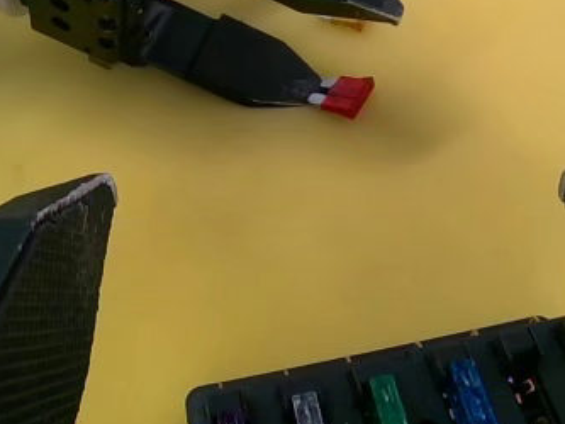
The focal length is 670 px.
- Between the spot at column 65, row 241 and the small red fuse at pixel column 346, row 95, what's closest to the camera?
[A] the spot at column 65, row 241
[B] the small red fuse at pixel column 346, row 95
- A
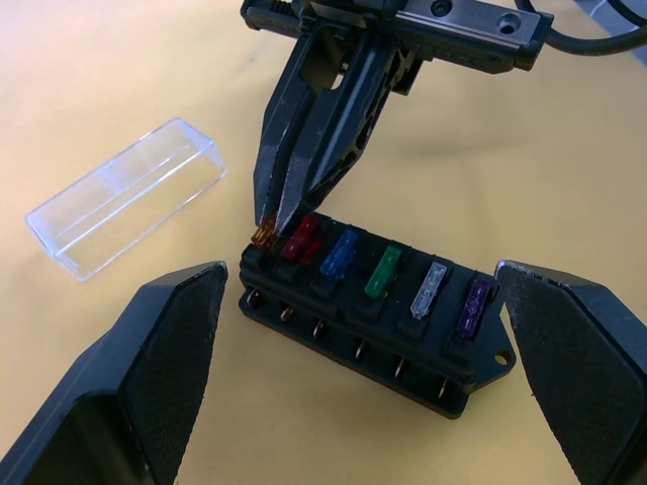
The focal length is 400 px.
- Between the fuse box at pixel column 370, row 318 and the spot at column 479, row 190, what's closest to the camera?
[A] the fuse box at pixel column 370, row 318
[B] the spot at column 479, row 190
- A
